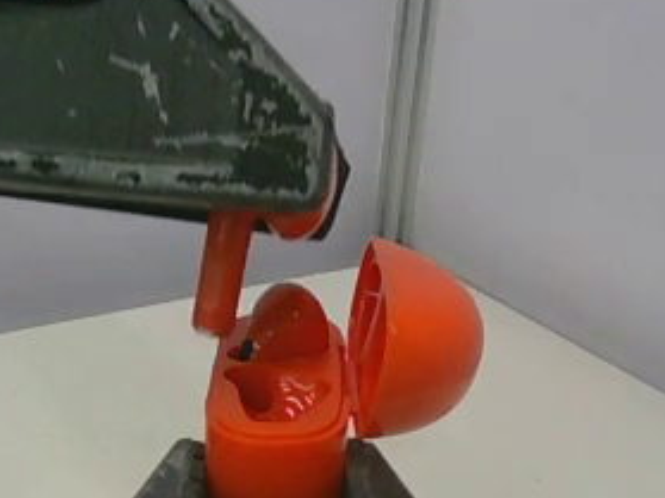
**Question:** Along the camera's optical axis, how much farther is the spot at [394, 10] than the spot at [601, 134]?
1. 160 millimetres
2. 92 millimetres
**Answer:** 1.

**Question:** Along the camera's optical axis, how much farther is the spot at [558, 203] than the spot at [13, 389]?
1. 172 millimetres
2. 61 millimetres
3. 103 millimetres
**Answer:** 1.

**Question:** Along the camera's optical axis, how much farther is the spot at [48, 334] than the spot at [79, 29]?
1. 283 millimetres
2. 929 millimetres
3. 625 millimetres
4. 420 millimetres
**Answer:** 3.

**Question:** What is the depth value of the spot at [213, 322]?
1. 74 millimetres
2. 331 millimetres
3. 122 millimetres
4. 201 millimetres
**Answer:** 3.

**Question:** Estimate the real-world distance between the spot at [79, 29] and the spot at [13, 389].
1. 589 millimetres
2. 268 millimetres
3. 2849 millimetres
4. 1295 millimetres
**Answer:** 1.

